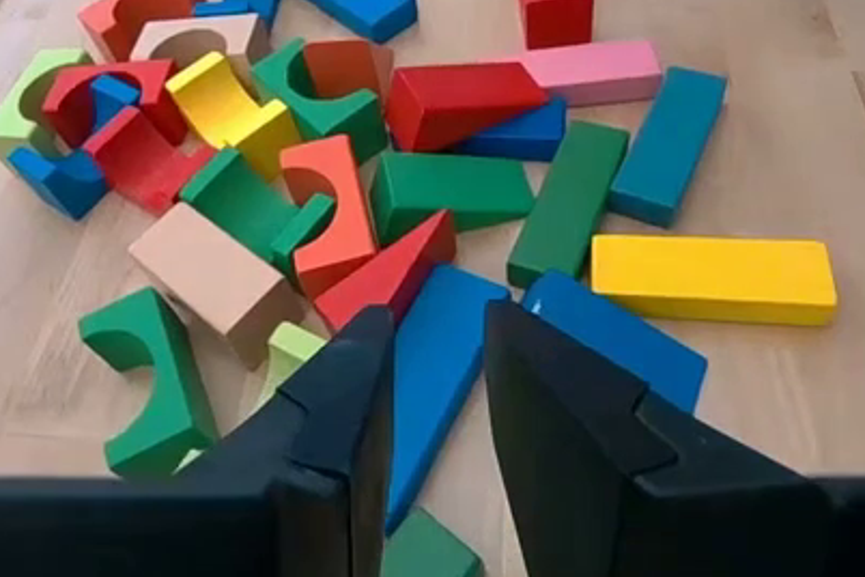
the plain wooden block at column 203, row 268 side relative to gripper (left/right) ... left
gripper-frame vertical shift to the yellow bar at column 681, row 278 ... 1.6 inches down
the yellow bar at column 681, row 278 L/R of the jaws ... right
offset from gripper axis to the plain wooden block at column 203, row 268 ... 2.8 inches to the left, 1.8 inches down
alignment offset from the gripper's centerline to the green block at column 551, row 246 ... 2.1 inches to the right, 1.5 inches down
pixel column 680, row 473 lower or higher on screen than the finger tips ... lower
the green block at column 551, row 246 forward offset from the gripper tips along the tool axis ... 5.4 inches
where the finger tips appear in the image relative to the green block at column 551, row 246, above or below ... below
